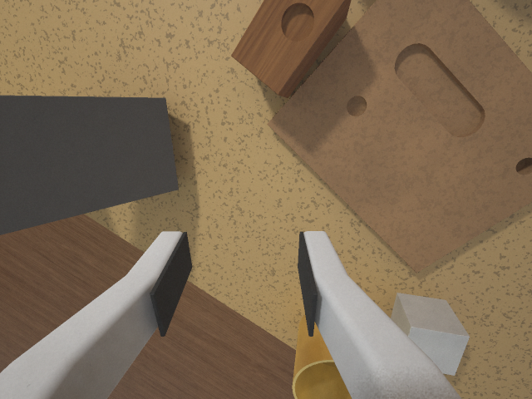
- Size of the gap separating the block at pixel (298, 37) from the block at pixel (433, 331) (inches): 8.4
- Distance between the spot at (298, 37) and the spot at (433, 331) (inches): 9.7
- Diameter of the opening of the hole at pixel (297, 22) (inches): 0.8
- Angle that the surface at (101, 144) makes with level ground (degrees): 59
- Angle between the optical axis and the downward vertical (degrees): 22
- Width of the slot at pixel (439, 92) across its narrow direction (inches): 1.0
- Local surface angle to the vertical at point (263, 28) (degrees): 90
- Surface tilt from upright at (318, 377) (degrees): 0
